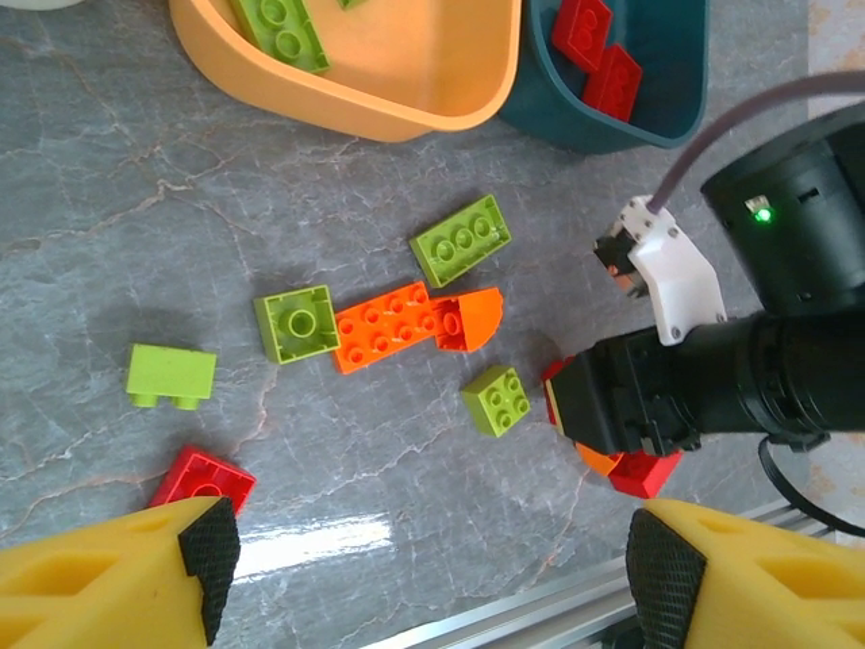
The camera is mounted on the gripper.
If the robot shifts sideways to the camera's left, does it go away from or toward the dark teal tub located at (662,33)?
away from

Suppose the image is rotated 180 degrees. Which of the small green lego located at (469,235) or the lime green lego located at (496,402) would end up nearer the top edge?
the lime green lego

